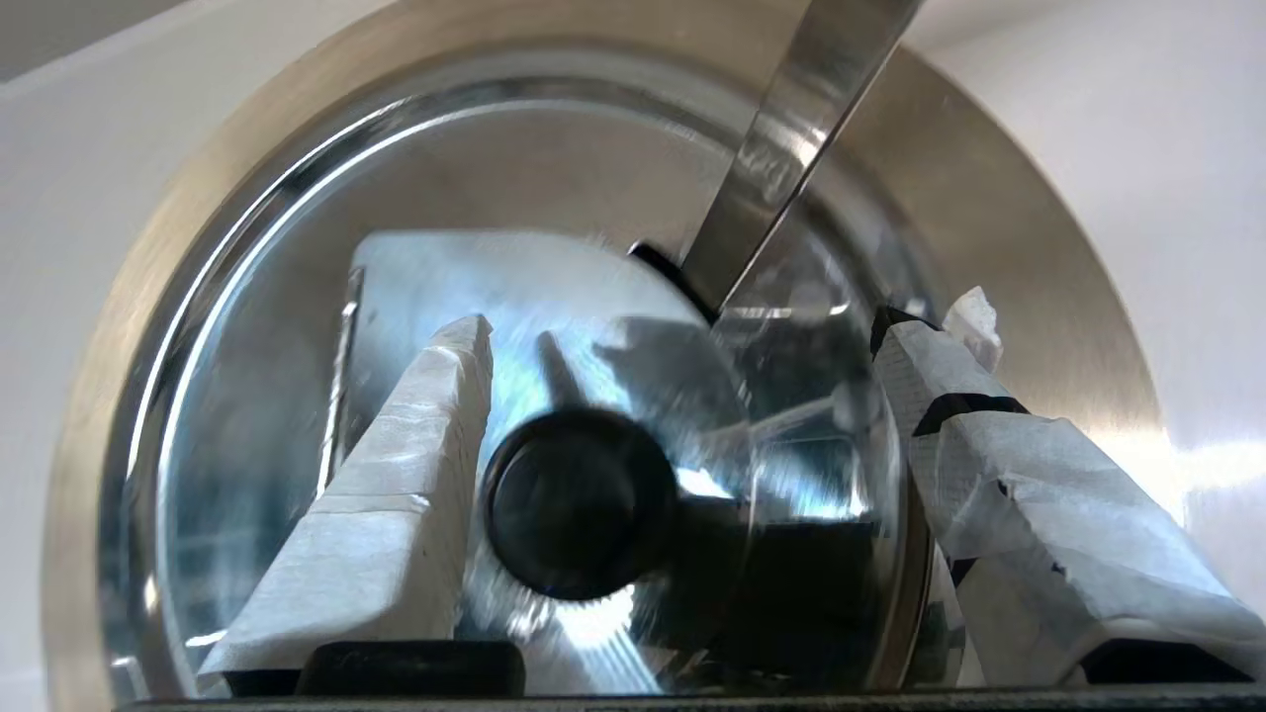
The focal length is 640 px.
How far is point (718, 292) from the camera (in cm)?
11.1
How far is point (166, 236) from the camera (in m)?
0.197
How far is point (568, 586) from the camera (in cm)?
9.7
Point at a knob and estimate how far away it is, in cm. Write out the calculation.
Position in the image: (580, 505)
Edge pixels: (492, 549), (665, 455)
Span in pixels = √((665 − 492)² + (549 − 455)²) = 197 px
True span ≈ 3.1 cm
Distance = focal length × true span / span in pixels = 640 × 3.1 / 197 = 10.1 cm
